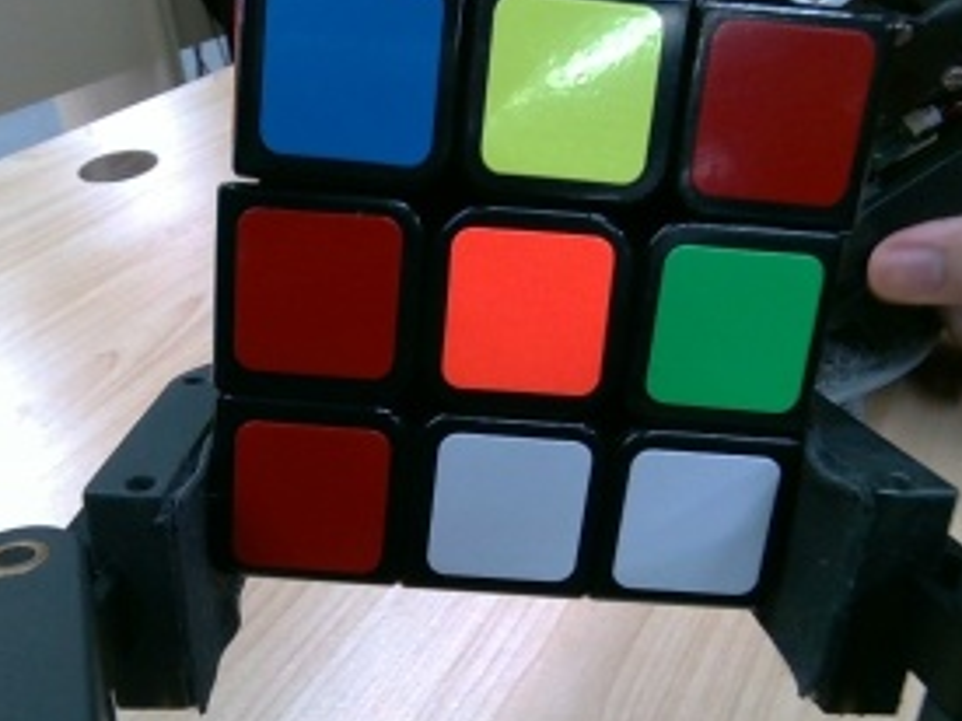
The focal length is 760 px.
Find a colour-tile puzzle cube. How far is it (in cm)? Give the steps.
Pixel: (540, 208)
Endpoints: (217, 261), (824, 306)
Span in the image = sqrt((824 - 217)^2 + (306 - 261)^2) = 609 px
Actual span: about 6.2 cm
Depth = focal length * actual span / span in the image = 760 * 6.2 / 609 = 7.7 cm
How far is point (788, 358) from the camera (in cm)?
7.8
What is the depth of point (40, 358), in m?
0.320
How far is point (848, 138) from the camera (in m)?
0.073
